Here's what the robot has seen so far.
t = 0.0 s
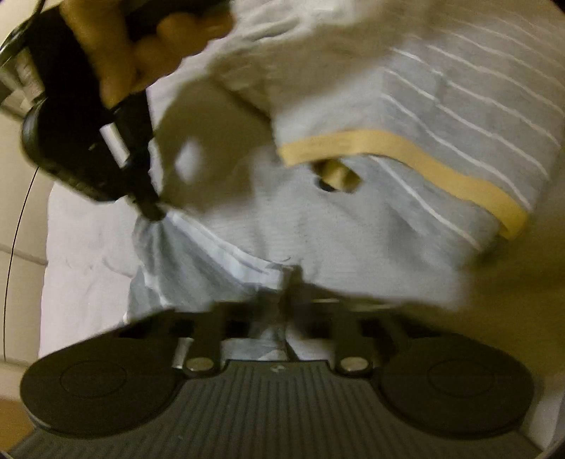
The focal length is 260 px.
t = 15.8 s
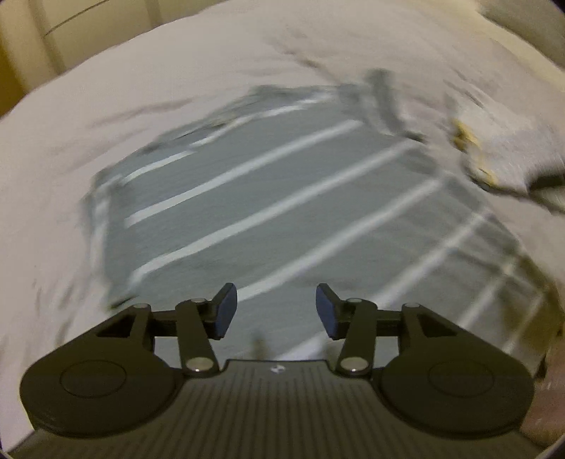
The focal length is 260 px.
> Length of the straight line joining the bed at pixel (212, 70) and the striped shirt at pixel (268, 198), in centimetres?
36.2 cm.
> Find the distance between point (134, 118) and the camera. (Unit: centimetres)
39.1 cm.
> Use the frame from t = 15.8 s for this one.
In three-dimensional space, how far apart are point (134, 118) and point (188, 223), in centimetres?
28.0 cm.
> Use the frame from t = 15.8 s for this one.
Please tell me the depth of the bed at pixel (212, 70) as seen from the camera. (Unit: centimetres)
45.4 cm.
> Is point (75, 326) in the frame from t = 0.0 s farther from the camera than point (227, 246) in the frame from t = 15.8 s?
Yes.
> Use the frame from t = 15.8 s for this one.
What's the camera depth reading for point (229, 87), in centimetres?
41.6 cm.
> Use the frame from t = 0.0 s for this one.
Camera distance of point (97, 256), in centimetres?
30.0 cm.
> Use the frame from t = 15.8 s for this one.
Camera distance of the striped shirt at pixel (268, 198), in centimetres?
29.6 cm.
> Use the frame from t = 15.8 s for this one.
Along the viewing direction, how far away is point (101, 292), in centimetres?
24.2 cm.
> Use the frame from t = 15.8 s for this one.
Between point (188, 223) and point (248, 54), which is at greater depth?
Point (248, 54).
